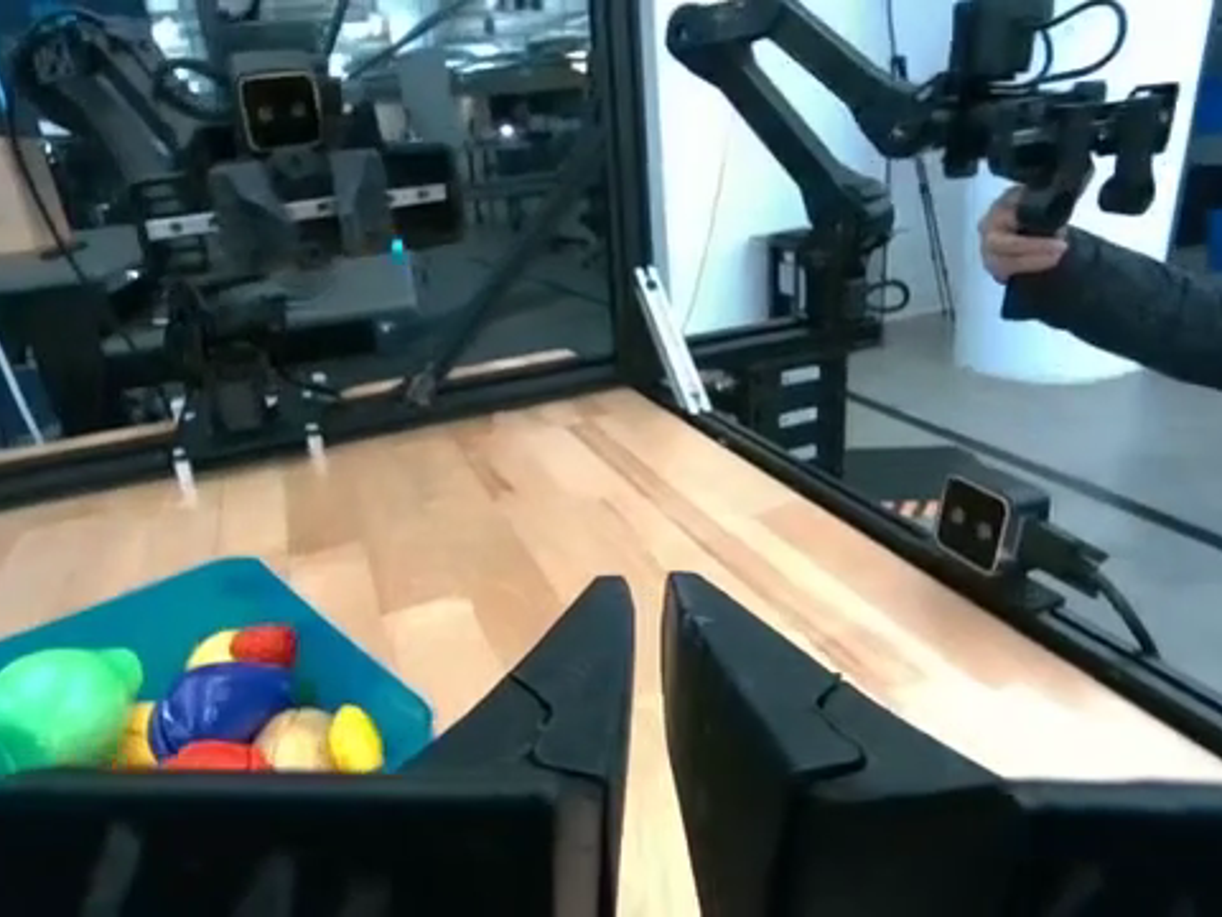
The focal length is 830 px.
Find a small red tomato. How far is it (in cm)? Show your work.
Pixel: (263, 645)
Endpoints: (230, 645), (296, 645)
Size in pixels = 296 - 230 = 66 px
Physical size ~ 2.7 cm
Depth = focal length * physical size / size in pixels = 830 * 2.7 / 66 = 34.0 cm
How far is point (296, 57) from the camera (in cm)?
47.5
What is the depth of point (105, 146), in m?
0.679
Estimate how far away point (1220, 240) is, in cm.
330.4
